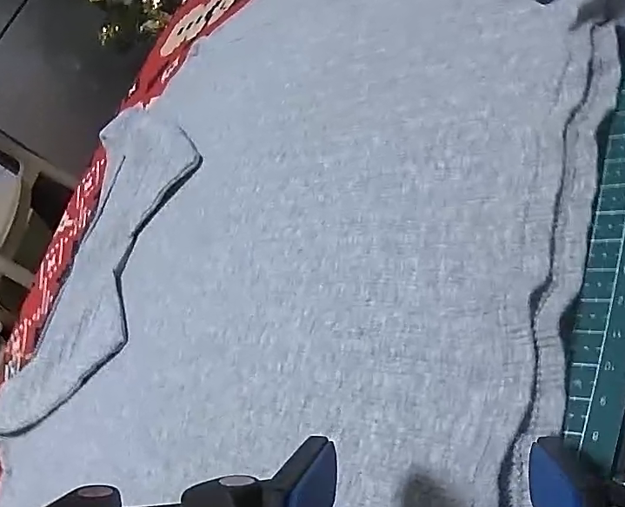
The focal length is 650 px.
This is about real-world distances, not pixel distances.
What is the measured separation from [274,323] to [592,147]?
0.475 ft

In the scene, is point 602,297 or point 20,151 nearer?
point 602,297

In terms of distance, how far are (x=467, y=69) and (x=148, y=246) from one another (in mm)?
228

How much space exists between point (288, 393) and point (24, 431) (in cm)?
27.2

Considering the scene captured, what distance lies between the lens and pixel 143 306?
1.194 ft

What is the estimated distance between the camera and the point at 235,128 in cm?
39.2

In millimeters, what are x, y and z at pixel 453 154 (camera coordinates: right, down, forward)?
(53, -39, 244)

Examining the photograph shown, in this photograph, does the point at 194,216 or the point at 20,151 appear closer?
the point at 194,216

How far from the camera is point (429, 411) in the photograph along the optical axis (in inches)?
7.59

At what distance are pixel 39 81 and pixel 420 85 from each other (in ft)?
5.476

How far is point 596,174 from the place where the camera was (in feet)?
0.635

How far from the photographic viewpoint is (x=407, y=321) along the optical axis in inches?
8.57

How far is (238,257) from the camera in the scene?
12.43 inches

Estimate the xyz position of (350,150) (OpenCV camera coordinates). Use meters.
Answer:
(0.017, -0.047, 0.293)

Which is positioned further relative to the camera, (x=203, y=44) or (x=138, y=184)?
(x=203, y=44)

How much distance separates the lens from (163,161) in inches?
17.12

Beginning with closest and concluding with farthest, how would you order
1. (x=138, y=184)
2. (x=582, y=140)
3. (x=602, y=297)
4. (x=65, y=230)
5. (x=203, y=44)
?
(x=602, y=297) → (x=582, y=140) → (x=138, y=184) → (x=203, y=44) → (x=65, y=230)

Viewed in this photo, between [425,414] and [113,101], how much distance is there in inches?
71.99

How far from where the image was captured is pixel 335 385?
227 millimetres

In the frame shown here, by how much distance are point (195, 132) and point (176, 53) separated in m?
0.200

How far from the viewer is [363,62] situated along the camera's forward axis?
0.325 metres

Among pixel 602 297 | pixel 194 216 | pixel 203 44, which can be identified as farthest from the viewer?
pixel 203 44

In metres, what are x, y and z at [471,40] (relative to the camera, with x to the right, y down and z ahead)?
(0.068, -0.096, 0.273)
